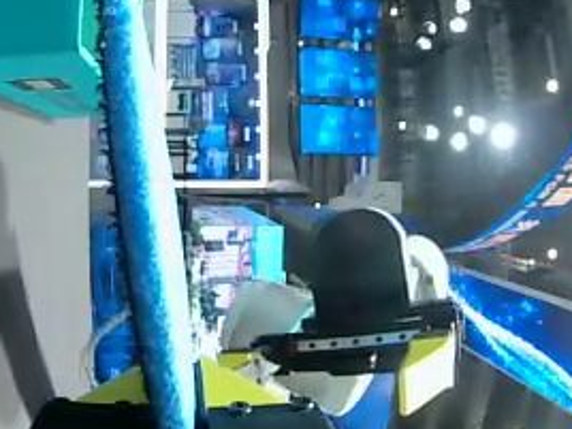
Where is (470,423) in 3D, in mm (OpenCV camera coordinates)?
(2299, 2465, 4686)

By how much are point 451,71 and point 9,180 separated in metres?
5.705

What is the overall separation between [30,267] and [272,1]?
6186 millimetres

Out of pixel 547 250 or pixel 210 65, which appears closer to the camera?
pixel 547 250

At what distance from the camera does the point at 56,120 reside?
634 millimetres

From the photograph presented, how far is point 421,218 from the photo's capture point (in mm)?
5896

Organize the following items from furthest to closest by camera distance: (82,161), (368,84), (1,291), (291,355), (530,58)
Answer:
(368,84) > (530,58) > (82,161) > (1,291) > (291,355)

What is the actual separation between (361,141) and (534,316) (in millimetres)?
3625

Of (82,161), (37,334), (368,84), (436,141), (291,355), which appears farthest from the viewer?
(368,84)

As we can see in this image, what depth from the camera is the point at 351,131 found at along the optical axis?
20.650 feet

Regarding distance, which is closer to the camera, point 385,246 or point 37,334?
point 385,246

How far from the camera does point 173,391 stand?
7.4 cm

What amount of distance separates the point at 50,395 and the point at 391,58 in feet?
21.170

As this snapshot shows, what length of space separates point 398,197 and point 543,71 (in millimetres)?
2827

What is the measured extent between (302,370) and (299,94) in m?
6.104

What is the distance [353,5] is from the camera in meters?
6.053

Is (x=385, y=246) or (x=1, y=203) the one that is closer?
(x=385, y=246)

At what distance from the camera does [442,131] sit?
5527mm

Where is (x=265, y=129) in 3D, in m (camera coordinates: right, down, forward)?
(-0.265, -1.163, 6.106)

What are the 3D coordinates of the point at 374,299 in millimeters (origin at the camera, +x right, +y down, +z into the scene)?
(58, 54, 283)

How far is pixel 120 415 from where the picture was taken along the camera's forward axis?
0.267 ft

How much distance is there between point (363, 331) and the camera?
0.270 meters

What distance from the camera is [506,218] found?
4475 millimetres
